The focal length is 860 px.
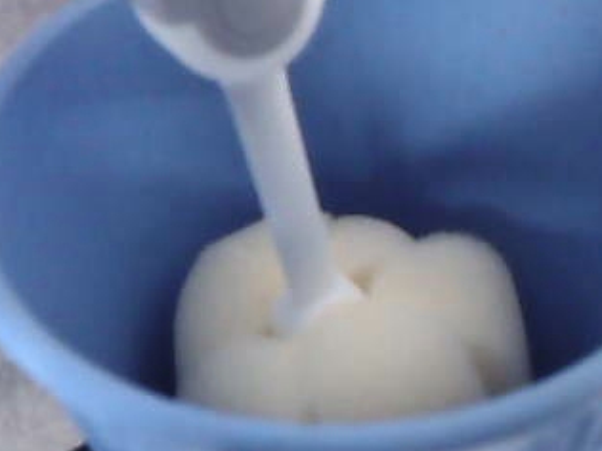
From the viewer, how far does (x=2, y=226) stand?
8.5 centimetres

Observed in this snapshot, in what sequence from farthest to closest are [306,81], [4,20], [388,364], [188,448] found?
[4,20] → [306,81] → [388,364] → [188,448]

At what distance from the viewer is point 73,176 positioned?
0.102 meters

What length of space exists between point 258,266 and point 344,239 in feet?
0.039

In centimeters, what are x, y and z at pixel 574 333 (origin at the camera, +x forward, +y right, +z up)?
(11.7, 3.8, -1.5)

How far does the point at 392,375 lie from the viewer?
0.097 m

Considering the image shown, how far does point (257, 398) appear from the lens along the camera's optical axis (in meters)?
0.101

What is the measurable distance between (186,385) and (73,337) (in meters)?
0.019

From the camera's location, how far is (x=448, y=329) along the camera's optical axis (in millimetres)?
104

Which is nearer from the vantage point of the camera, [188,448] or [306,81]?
[188,448]

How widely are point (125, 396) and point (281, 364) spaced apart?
3.8 cm

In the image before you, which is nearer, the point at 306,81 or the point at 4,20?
the point at 306,81

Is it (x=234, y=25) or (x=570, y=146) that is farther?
(x=570, y=146)

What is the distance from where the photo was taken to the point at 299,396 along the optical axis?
99mm

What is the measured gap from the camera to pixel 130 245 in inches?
4.53

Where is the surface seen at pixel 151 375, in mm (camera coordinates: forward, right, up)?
(123, -21, -21)

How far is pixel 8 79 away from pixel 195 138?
32 mm

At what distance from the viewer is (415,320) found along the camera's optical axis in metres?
0.104

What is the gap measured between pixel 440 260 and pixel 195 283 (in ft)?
0.111

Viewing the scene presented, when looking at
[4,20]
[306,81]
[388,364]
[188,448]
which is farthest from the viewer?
[4,20]

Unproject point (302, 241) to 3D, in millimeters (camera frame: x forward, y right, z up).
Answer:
(102, 0, -2)

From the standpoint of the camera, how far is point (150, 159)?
11.5 cm

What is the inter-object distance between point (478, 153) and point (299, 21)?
0.150 ft
